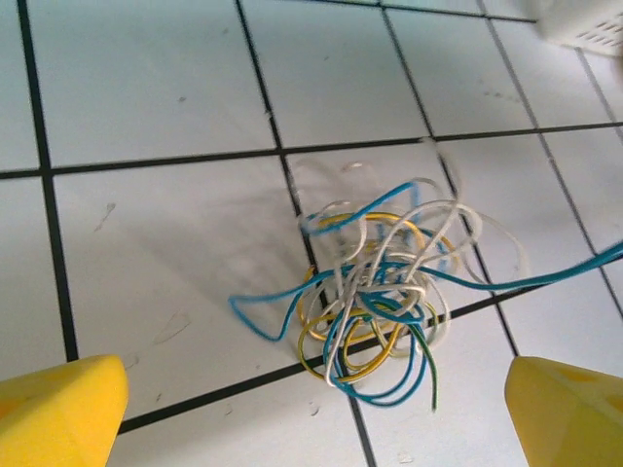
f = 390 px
In the gripper's own frame, what is the left/right and up/down move toward the white basket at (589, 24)? A rough figure will do. 0.21m right and 0.09m up
